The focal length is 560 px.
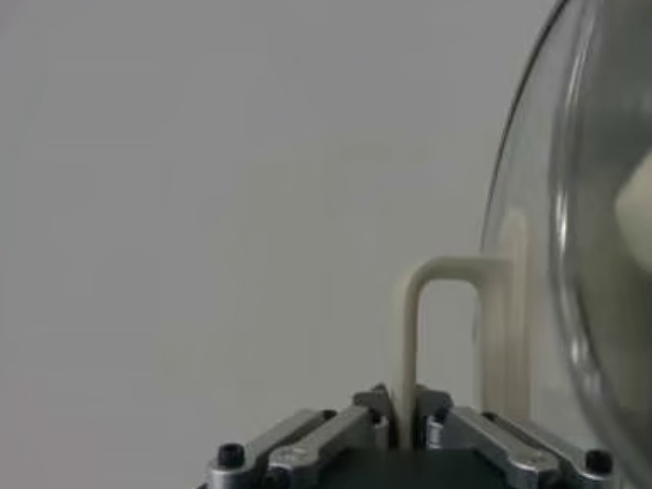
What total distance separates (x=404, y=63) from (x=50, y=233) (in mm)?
365

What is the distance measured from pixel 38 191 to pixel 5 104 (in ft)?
0.292

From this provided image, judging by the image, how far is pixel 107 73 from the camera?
551 millimetres

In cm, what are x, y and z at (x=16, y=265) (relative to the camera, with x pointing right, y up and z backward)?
(-28.1, -2.0, -53.4)

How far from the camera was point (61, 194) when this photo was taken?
1.772 ft

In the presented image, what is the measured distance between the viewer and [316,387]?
496 mm

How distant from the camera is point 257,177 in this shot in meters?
0.528

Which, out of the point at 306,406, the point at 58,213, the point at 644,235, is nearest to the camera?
the point at 644,235

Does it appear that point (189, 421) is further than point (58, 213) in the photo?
No

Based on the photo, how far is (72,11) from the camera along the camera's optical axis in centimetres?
55.9

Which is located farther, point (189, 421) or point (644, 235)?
point (189, 421)

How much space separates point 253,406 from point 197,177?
8.46 inches

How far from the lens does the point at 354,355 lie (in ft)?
1.631

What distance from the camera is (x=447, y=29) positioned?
53.1cm

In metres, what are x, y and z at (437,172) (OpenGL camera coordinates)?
(0.104, 0.067, -0.514)

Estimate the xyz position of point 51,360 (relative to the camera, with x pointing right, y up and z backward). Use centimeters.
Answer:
(-24.4, -10.5, -52.1)

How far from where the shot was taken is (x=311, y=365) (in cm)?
49.9

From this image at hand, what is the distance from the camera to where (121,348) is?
20.32 inches

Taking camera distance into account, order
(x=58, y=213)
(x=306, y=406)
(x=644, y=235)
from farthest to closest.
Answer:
(x=58, y=213), (x=306, y=406), (x=644, y=235)

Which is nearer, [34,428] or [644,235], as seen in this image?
[644,235]

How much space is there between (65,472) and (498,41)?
556 mm

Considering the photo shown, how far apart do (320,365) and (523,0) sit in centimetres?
39.6

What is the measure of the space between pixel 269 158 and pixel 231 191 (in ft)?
0.150
